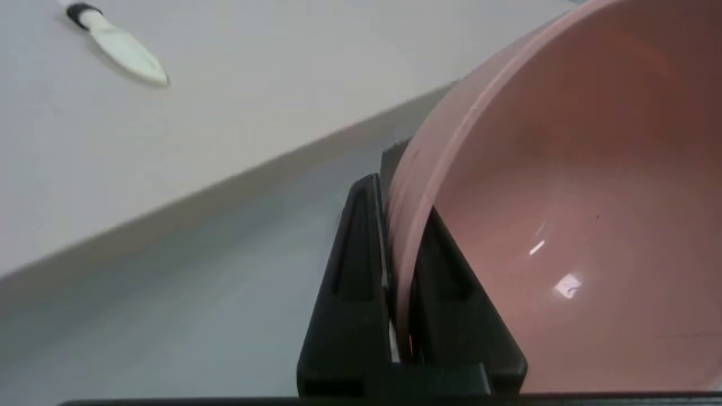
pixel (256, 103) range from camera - 0.264 m
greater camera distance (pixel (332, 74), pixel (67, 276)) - Pixel (332, 74)
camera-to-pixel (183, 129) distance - 0.229 m
